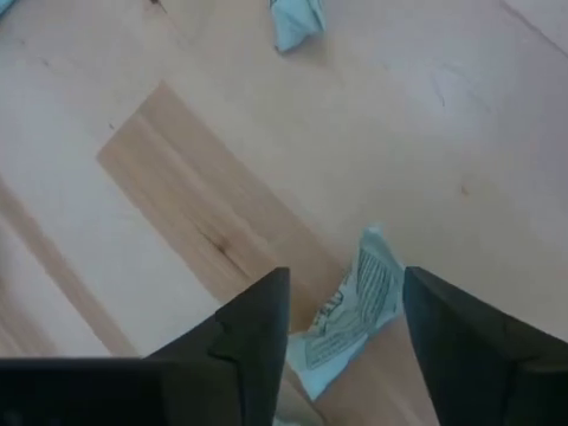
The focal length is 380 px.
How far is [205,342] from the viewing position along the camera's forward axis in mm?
65

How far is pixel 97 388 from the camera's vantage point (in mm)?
37

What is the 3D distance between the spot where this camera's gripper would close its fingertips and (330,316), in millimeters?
17

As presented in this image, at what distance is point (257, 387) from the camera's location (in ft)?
0.230

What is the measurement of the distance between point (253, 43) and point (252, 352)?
108mm

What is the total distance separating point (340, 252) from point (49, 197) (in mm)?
112

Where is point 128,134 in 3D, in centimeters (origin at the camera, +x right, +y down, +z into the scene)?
(-5.7, -2.9, 14.5)

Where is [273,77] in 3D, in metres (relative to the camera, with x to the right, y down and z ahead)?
(-0.003, -0.046, 0.132)

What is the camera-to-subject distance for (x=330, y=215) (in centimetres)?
12.7

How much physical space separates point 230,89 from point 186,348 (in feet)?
0.322

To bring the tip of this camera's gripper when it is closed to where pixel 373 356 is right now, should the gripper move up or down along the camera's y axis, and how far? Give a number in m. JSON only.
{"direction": "down", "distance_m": 0.027}

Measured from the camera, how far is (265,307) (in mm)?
79

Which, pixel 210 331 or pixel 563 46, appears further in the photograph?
pixel 563 46

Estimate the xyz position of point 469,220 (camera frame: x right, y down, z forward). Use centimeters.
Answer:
(5.8, 0.2, 11.6)

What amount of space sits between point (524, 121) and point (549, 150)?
12 mm

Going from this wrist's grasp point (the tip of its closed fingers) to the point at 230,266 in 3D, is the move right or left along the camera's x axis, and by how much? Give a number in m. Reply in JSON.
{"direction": "left", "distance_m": 0.037}

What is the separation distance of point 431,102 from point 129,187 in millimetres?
109

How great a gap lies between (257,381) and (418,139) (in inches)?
3.48

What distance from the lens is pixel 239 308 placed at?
0.079m

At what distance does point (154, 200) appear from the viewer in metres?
0.142

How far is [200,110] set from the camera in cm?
13.9

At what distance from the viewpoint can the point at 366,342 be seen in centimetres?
12.3

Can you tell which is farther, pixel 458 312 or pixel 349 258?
pixel 349 258

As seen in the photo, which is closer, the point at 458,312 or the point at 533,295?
the point at 458,312

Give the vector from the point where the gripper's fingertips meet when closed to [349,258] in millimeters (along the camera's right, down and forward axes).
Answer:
(3, -4, 17)
